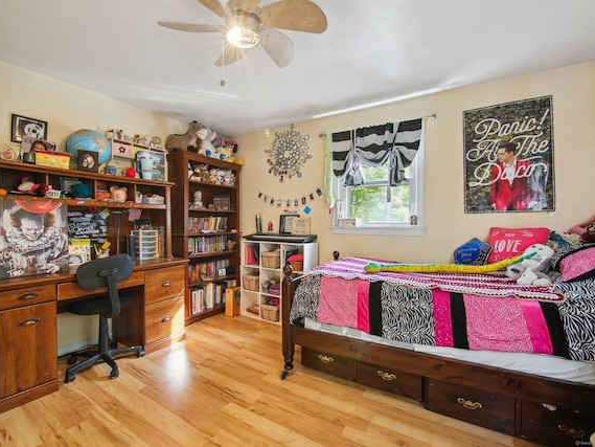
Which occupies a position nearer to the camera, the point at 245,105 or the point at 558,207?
the point at 558,207

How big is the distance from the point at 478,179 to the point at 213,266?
3155 millimetres

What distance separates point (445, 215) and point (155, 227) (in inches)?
119

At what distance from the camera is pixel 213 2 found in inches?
53.3

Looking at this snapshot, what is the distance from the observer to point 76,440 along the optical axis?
1500mm

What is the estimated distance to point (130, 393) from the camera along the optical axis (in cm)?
190

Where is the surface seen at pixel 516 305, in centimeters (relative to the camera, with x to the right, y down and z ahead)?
(120, 45, 149)

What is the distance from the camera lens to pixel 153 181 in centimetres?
276

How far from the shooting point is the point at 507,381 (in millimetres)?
1473

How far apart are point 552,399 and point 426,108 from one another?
2.45m

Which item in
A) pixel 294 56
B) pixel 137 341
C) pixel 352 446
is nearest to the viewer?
pixel 352 446

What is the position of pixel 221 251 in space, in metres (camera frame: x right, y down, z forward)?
(-1.03, 0.38, 3.62)

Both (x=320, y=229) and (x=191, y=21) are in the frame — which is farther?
(x=320, y=229)

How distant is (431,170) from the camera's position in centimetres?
272

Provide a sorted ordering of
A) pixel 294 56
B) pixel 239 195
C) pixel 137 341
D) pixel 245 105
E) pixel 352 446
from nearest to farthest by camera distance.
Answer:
pixel 352 446, pixel 294 56, pixel 137 341, pixel 245 105, pixel 239 195

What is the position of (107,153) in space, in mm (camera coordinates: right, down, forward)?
(-1817, -668, 2567)

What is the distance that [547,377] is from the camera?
1.41 m

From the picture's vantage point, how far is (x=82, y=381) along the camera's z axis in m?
2.03

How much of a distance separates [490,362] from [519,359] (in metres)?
0.13

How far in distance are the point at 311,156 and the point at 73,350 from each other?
10.3ft

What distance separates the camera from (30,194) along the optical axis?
6.97ft

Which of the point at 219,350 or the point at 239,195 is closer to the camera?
the point at 219,350

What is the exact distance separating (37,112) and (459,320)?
11.8 feet
